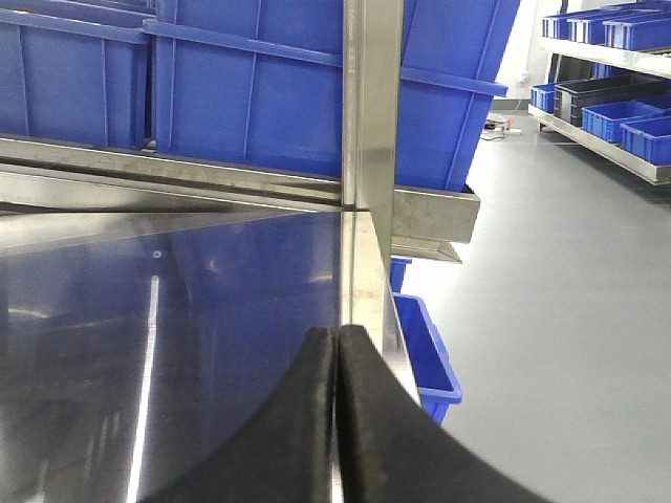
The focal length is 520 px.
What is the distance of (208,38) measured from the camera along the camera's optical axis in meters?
0.647

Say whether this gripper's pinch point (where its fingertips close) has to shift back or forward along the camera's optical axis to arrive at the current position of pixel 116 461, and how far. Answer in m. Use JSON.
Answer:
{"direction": "forward", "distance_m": 0.162}

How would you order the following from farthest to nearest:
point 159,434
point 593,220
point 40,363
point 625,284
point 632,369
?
point 593,220, point 625,284, point 632,369, point 40,363, point 159,434

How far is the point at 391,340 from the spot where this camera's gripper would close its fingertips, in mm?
283

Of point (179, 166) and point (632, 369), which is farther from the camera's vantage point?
point (632, 369)

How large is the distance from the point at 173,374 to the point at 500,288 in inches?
72.34

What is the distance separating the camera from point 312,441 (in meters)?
0.072

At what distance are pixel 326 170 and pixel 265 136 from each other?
0.318 feet

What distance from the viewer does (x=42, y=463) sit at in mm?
280

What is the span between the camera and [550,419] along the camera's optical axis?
1397 mm

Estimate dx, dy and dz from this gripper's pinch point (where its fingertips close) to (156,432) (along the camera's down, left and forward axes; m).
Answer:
(0.083, 0.103, 0.181)

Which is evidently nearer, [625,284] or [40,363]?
[40,363]

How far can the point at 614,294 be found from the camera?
198.6cm

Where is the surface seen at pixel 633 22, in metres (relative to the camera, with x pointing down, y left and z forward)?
(-1.242, -1.724, 3.027)

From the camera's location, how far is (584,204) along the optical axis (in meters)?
2.843

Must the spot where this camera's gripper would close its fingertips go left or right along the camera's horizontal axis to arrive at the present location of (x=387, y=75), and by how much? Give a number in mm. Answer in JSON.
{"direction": "right", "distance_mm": 59}

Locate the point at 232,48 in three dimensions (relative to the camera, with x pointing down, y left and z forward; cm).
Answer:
(-24.0, 13.2, 66.4)

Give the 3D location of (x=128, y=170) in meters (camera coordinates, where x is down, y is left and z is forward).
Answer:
(-0.087, 0.272, 0.686)

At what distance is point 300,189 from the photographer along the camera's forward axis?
69.7 centimetres

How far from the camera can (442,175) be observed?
2.458 feet

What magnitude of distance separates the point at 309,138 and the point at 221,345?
404 mm

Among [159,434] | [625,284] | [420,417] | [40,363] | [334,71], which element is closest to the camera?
[420,417]

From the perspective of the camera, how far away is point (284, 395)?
0.284 ft

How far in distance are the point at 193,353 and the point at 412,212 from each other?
0.428m

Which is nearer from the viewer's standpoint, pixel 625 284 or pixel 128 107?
pixel 128 107

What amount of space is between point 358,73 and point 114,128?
1.118ft

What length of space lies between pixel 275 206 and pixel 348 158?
0.390ft
